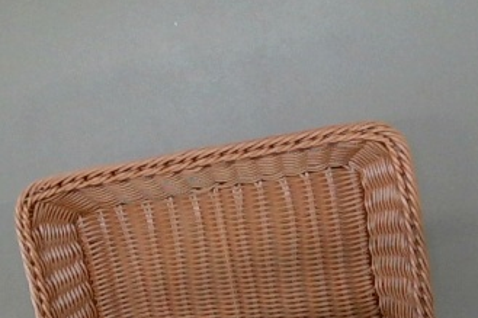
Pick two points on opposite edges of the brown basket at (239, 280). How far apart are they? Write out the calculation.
Physical span ≈ 34.1 cm
Edges: (38, 316), (425, 251)
Apparent span = √((425 − 38)² + (316 − 251)²) = 392 px
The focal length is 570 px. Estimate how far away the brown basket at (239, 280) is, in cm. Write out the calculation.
Depth = focal length × physical span / apparent span = 570 × 34.1 / 392 = 49.6 cm
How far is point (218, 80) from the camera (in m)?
0.523
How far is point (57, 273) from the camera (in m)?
0.514
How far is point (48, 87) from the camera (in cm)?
52.9
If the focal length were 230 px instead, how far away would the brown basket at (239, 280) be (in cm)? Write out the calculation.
Depth = focal length × physical span / apparent span = 230 × 34.1 / 392 = 20.0 cm
